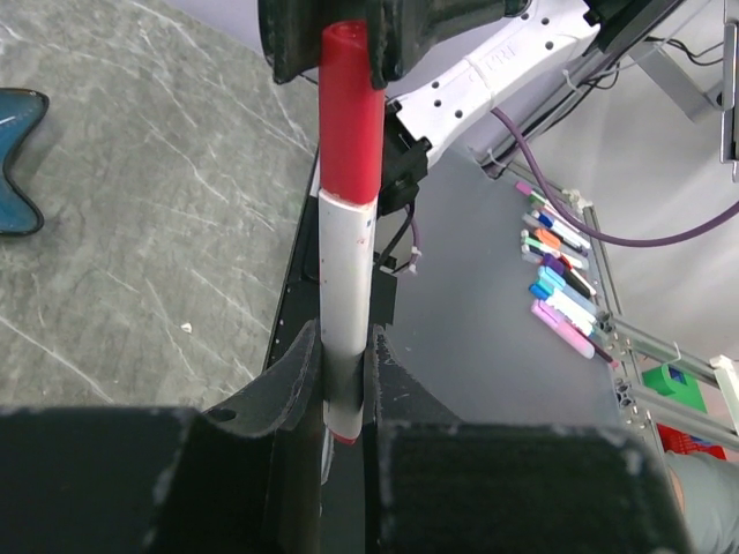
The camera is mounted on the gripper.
Estimate how far from the lens the spot at x=71, y=324 is.
Answer:
In camera coordinates, the spot at x=71, y=324 has a depth of 34.4 cm.
So how far away from us is the spot at x=557, y=70 in this picture?
Answer:
The depth of the spot at x=557, y=70 is 65.5 cm.
Roughly how far is the spot at x=80, y=274 from the spot at x=71, y=324 in the actual scene?
Answer:
The spot at x=80, y=274 and the spot at x=71, y=324 are 4.5 cm apart.
How far is the spot at x=80, y=274 from me, looking through this camera?
Answer:
The depth of the spot at x=80, y=274 is 36.5 cm.
distance the spot at x=674, y=21 and the spot at x=240, y=206
Answer:
Taking depth into account, the spot at x=674, y=21 and the spot at x=240, y=206 are 59.5 cm apart.
So how far away from us is the spot at x=454, y=290 in this picture?
Answer:
Judging by eye, the spot at x=454, y=290 is 58.0 cm from the camera.
